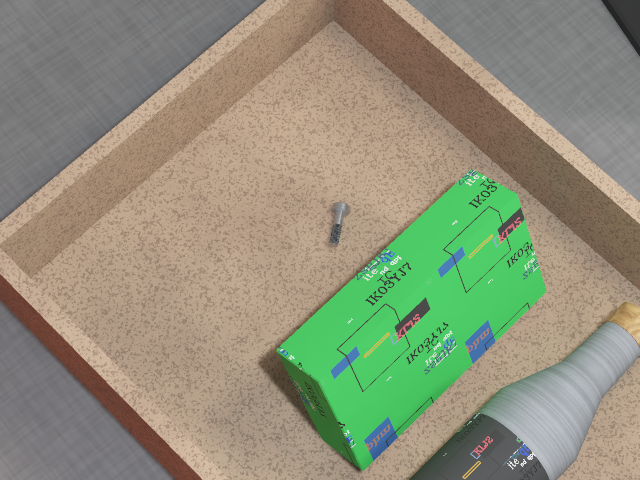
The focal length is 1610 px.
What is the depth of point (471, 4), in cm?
109.4
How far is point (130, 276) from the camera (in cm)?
100.7
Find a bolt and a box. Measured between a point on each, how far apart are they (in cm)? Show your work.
Bolt: at (338, 221), depth ≈ 101.6 cm
Box: at (415, 318), depth ≈ 91.5 cm
Difference across the image ≈ 7.0 cm
Depth difference = 101.6 − 91.5 = 10.1 cm
Straight-line distance = √(difference across the image² + depth difference²) = √(7.0² + 10.1²) = 12.3 cm
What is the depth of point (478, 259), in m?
0.931
